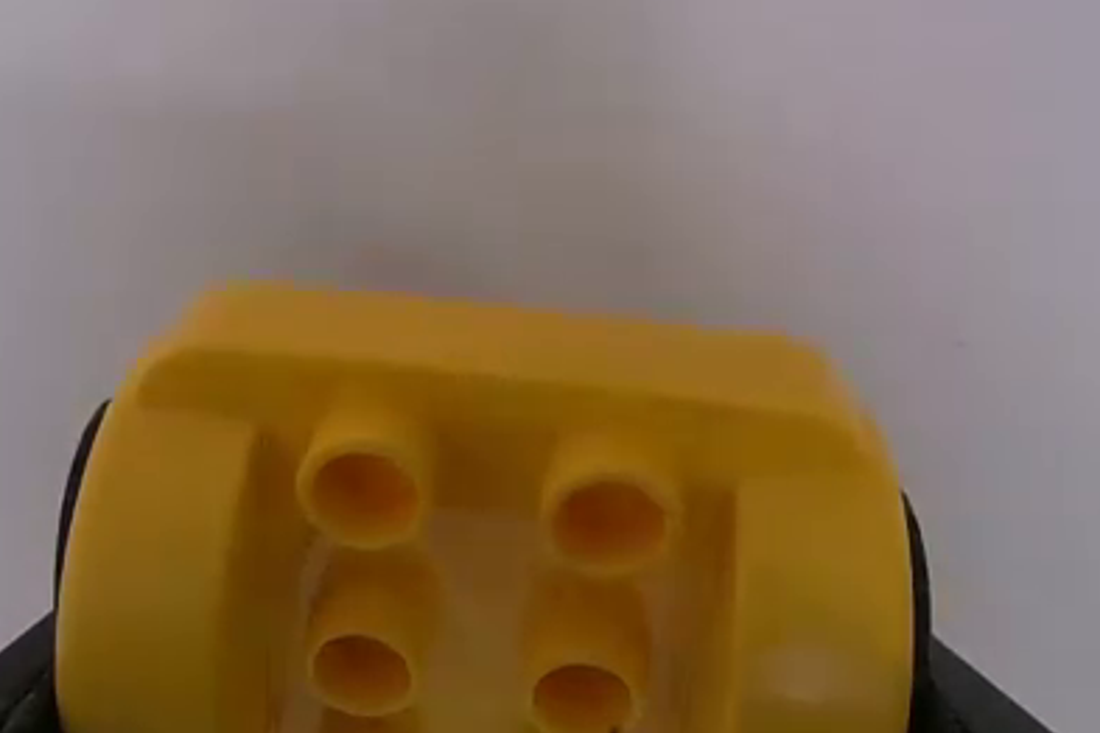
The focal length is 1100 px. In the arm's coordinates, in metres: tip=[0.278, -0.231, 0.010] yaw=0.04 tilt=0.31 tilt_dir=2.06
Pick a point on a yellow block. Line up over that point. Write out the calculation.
Yellow block: at (482, 558)
Going straight down, the gripper lands at: (457, 653)
Error right in the image ~ 0.004 m
Error up in the image ~ 0.019 m
Image right, in the arm's axes = (cos(yaw), sin(yaw)) = (cos(0.04), sin(0.04)) = (0.999, 0.040)
Image up, in the arm's axes = (-sin(yaw), cos(yaw)) = (-0.040, 0.999)
Move = error right * image right + error up * image up = 0.004 * (0.999, 0.040) + 0.019 * (-0.040, 0.999) = (0.003, 0.019) m
New position = tip + move = (0.278, -0.231) + (0.003, 0.019) = (0.281, -0.212) m
Length of the move = sqrt(0.003**2 + 0.019**2) = 0.019 m
Lined up to begin with (within 0.02 m)? 0.019 < 0.02, so yes
